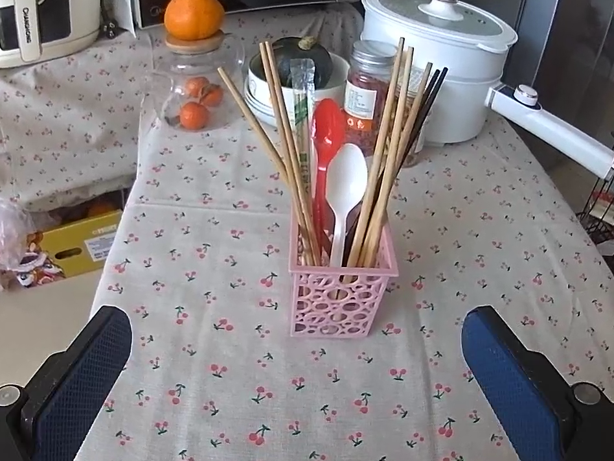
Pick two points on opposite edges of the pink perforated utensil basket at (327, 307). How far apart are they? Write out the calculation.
Actual span ≈ 7.1 cm
Opposite edges: (292, 277), (388, 281)
Span in pixels = √((388 - 292)² + (281 - 277)²) = 96 px
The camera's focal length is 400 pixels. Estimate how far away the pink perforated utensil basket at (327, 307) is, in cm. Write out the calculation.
Distance from the camera = focal length × actual span / span in pixels = 400 × 7.1 / 96 = 29.6 cm
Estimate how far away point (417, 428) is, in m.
0.272
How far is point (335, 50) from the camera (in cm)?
81.2
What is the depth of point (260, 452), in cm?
25.4
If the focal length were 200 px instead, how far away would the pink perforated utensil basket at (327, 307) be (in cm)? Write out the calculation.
Distance from the camera = focal length × actual span / span in pixels = 200 × 7.1 / 96 = 14.8 cm
